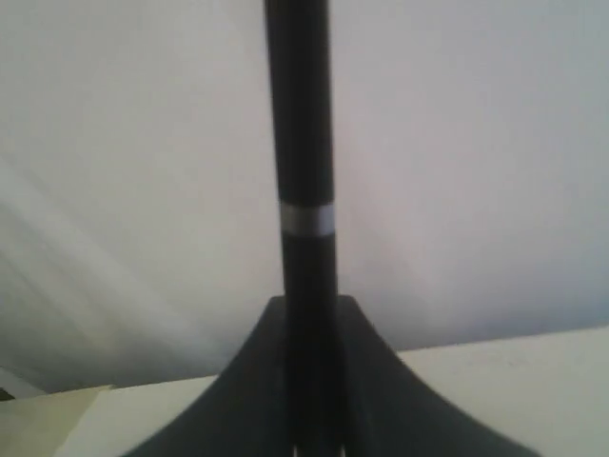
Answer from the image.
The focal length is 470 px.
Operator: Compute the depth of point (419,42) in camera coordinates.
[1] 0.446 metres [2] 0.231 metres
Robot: 1
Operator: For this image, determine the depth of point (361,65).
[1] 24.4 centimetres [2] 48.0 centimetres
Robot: 2
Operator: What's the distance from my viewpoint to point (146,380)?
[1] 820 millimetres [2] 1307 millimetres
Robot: 2
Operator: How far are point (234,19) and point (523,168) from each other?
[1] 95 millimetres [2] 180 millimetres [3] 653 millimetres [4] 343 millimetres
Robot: 4
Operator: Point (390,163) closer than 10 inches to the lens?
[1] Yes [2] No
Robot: 2
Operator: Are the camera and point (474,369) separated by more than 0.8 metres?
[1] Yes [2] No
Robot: 2
